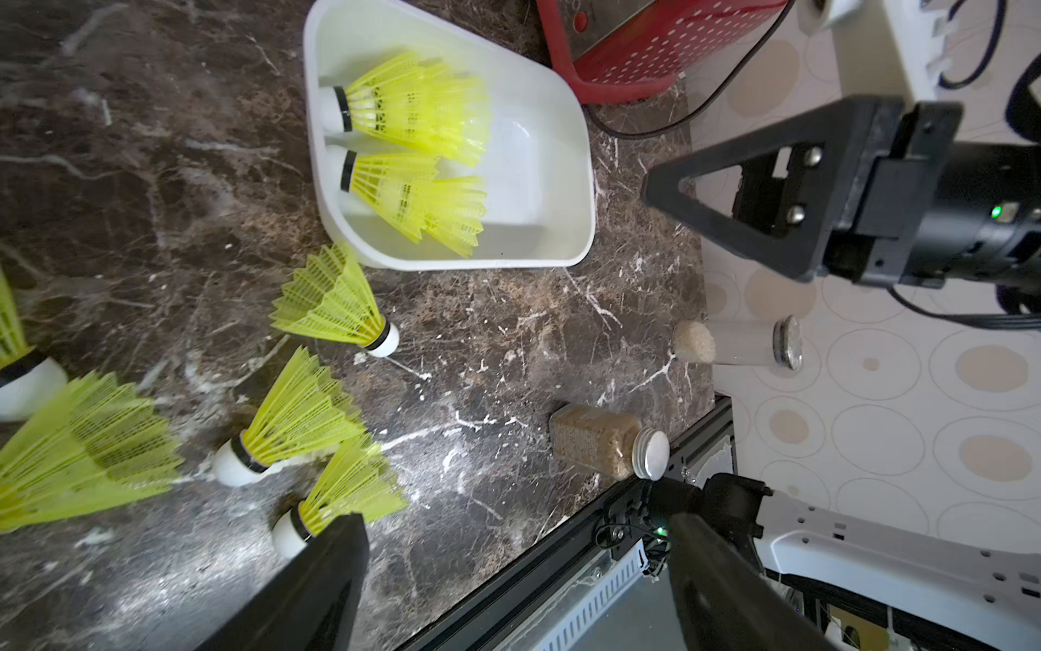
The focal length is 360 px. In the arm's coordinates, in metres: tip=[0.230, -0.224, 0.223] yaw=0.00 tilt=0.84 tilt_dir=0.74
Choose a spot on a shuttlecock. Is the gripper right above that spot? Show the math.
Shuttlecock: pixel (309, 416)
Going straight down, the gripper lands at: (344, 429)
Gap right in the image ≈ -0.018 m
Gap up in the image ≈ 0.008 m
Image right, in the arm's axes = (cos(yaw), sin(yaw)) = (cos(0.00), sin(0.00)) = (1.000, 0.000)
Image up, in the arm's axes = (-sin(yaw), cos(yaw)) = (0.000, 1.000)
Move = gap right × image right + gap up × image up = -0.018 × (1.000, 0.000) + 0.008 × (0.000, 1.000) = (-0.018, 0.008) m
Goal = tip + move = (0.230, -0.224) + (-0.018, 0.008) = (0.212, -0.216) m
Length of the move = √((-0.018)² + 0.008²) = 0.01970 m
Lined up (within 0.02 m)? 0.01970 < 0.02, so yes
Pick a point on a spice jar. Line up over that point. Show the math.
Spice jar: pixel (598, 439)
Going straight down, the gripper lands at: (344, 429)
Gap right in the image ≈ 0.224 m
Gap up in the image ≈ -0.038 m
Image right, in the arm's axes = (cos(yaw), sin(yaw)) = (cos(0.00), sin(0.00)) = (1.000, 0.000)
Image up, in the arm's axes = (-sin(yaw), cos(yaw)) = (0.000, 1.000)
Move = gap right × image right + gap up × image up = 0.224 × (1.000, 0.000) + (-0.038) × (0.000, 1.000) = (0.224, -0.038) m
Goal = tip + move = (0.230, -0.224) + (0.224, -0.038) = (0.454, -0.262) m
Length of the move = √(0.224² + (-0.038)²) = 0.227 m
Lined up before moving (within 0.02 m)? 0.227 ≥ 0.02, so no
